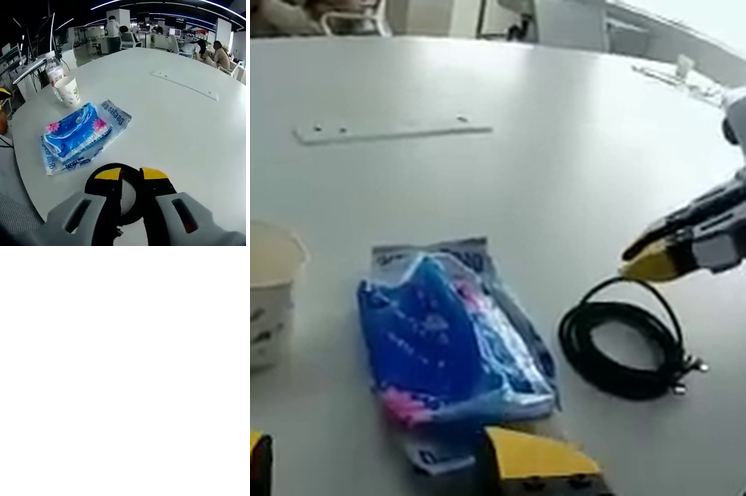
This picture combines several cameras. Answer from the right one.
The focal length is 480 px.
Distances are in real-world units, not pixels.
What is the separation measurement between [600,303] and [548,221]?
0.132m

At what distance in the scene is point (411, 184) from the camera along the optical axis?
516 millimetres

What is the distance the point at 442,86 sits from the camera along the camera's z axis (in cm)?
84.0

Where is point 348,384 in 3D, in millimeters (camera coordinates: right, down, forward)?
(-93, 89, 287)

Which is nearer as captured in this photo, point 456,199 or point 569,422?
point 569,422

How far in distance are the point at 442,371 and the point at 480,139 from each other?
44.5 cm

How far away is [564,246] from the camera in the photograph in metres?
0.487

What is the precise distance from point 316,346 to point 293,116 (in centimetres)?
42.0

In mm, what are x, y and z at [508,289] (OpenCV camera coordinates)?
(9, 34, 392)

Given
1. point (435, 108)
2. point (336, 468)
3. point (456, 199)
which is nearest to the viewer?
point (336, 468)

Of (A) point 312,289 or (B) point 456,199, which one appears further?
(B) point 456,199

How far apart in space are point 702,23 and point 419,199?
2639 mm

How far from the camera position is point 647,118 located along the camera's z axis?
3.275 feet

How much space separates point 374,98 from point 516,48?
0.729 metres

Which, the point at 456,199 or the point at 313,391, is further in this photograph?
the point at 456,199

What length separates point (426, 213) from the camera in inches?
18.75

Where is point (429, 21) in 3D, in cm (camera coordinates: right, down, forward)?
(-45.4, -172.0, 331.1)

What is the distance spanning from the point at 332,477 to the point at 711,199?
321mm

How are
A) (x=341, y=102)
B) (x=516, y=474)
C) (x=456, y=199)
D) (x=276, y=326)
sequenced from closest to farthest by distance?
1. (x=516, y=474)
2. (x=276, y=326)
3. (x=456, y=199)
4. (x=341, y=102)

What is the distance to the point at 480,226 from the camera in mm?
479

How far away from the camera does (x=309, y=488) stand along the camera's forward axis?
0.223 meters

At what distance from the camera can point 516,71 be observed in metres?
1.070

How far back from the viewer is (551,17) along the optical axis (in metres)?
1.591
